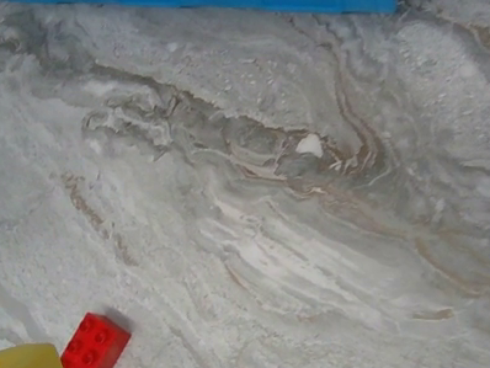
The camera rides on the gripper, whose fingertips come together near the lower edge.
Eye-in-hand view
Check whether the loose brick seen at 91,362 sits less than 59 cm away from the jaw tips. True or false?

True

